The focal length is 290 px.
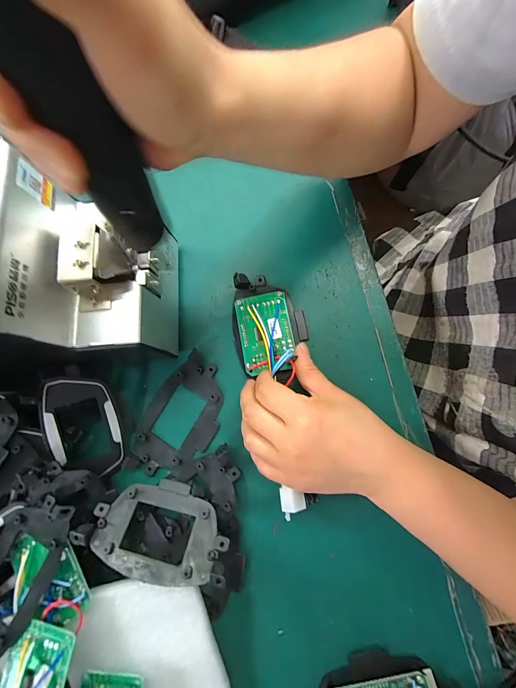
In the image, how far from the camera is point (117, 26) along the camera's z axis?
0.07m

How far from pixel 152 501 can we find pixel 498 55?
1.309ft

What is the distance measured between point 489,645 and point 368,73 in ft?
1.38

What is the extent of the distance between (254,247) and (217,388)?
14.5 centimetres

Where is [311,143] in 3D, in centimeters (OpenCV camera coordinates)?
(3.4, -12.7, 18.0)

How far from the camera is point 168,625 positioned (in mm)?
223

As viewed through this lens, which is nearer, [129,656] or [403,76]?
[403,76]

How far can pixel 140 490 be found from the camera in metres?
0.26

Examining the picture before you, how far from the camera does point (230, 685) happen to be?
23.0 cm

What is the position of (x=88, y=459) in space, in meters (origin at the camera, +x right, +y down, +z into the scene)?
(-0.160, 0.109, 0.270)

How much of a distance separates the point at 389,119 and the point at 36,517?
16.22 inches

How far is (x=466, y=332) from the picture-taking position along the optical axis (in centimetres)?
27.7

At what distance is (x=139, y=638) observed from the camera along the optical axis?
0.740 feet

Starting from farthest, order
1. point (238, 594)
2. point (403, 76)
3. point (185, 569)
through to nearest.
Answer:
point (238, 594) > point (185, 569) > point (403, 76)

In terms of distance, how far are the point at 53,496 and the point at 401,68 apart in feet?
1.36

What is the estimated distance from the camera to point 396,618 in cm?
22.9

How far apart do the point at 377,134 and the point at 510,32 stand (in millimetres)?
76

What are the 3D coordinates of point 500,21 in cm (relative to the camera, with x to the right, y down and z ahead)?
(13.6, -18.1, 16.0)

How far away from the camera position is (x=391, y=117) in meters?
0.20

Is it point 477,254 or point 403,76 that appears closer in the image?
point 403,76

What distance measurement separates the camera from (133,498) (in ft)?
0.83

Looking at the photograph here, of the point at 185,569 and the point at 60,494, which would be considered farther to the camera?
the point at 60,494

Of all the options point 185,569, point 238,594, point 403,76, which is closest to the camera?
point 403,76
